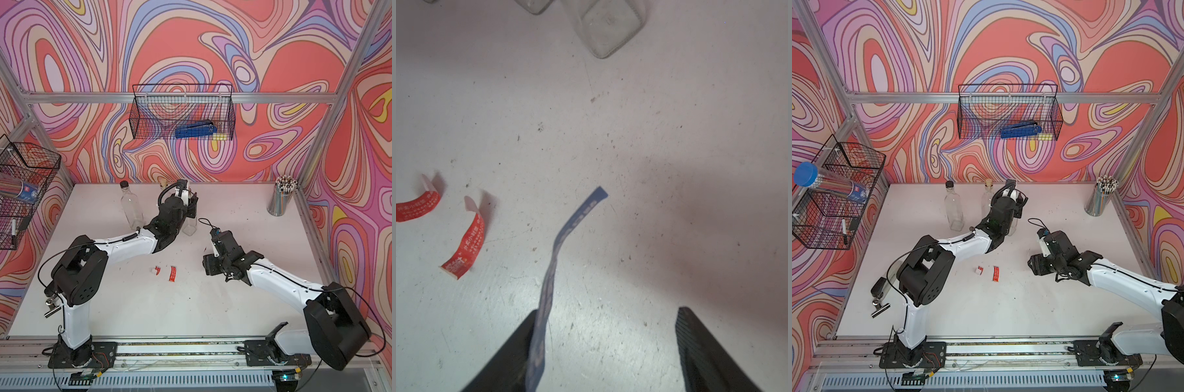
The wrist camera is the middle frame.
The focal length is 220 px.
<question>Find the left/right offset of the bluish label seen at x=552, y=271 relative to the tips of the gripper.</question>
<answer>Left by 0.051 meters.</answer>
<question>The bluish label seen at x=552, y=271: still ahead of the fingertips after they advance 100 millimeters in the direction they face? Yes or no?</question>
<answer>No.</answer>
